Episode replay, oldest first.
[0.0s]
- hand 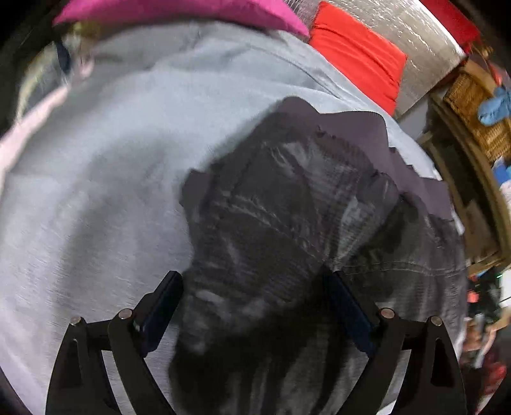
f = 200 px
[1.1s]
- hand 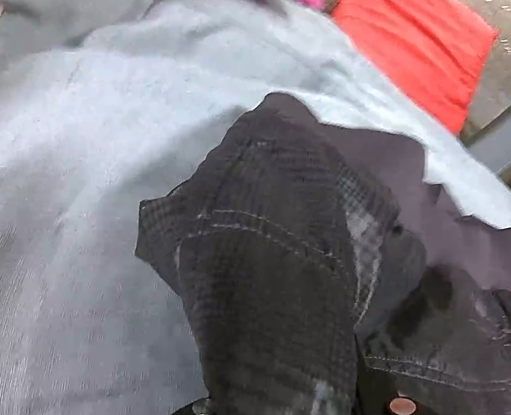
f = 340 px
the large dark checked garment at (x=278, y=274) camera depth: 95 mm
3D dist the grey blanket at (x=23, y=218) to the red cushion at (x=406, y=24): 716 mm
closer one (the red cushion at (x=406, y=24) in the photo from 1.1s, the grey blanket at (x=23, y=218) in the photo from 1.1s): the grey blanket
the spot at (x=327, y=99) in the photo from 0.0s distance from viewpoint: 276 mm
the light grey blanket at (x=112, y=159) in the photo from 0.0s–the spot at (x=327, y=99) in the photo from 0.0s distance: 327 mm
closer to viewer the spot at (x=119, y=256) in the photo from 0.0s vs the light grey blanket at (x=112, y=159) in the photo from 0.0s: the spot at (x=119, y=256) in the photo from 0.0s
